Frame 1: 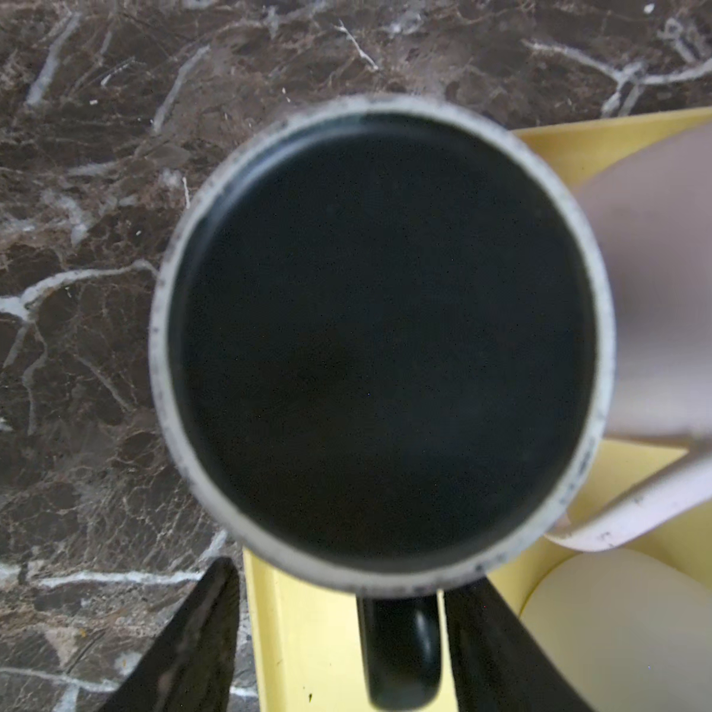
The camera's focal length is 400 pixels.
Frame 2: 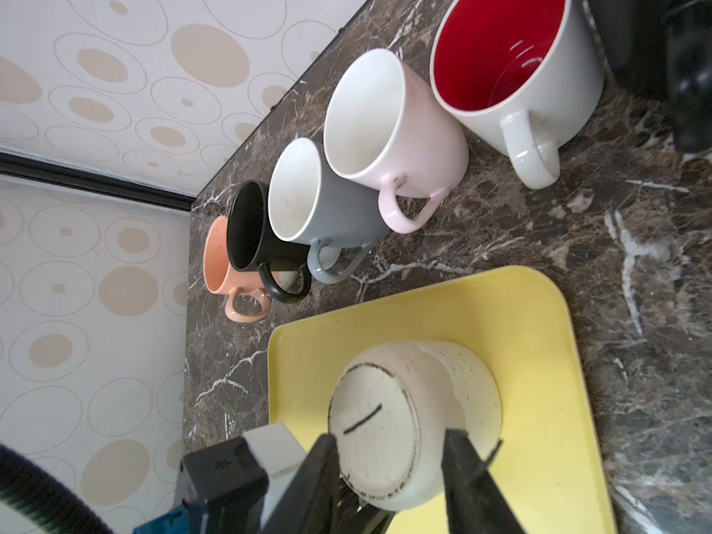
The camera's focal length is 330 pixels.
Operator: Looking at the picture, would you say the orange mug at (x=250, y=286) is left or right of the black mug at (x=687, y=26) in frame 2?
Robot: left
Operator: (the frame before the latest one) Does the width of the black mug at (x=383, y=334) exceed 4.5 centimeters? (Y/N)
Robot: Y
